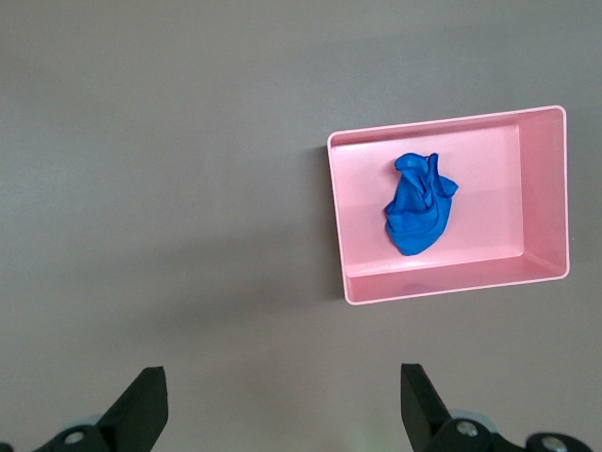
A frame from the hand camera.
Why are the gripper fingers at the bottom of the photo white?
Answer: They aren't white; the gripper fingers are black.
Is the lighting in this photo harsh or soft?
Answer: The lighting is fairly soft, with blurry shadows on the grey surface.
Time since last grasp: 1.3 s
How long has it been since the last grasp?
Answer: It has been 1.3 s since the last grasp.
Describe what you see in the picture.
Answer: A pink rectangular bin holding a crumpled blue cloth-like item sits on a plain grey surface, with two black gripper fingers at the bottom edge.
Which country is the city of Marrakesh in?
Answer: Morocco
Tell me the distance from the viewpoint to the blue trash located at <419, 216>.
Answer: 61.0 cm
